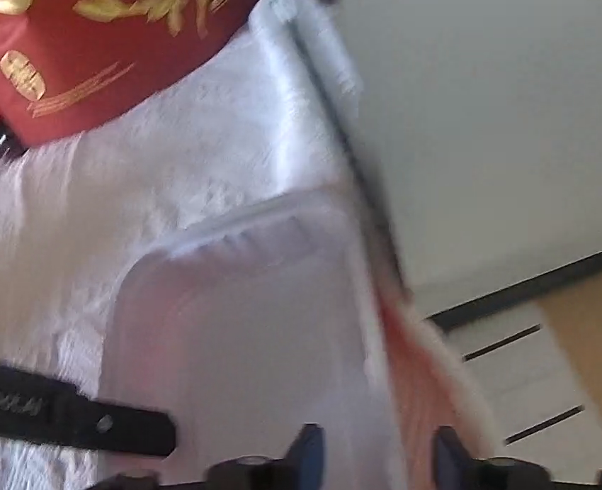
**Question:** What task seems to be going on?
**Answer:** The gripper seems to be reaching toward the plastic tray, perhaps to handle it or something near it.

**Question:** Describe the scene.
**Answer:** A clear, shallow plastic tray with rounded corners sits on a white cloth. A red package with yellow markings is at the upper left, and a black object pokes in from the left edge. Dark gripper parts show along the bottom, with a pale, plain surface at the upper right.

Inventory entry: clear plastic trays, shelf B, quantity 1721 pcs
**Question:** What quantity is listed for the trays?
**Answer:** 1721 pcs

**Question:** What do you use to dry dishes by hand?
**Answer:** A dish towel

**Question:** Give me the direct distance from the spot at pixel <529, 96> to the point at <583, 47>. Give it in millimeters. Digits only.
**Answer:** 22

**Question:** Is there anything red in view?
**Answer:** Yes, a red package.

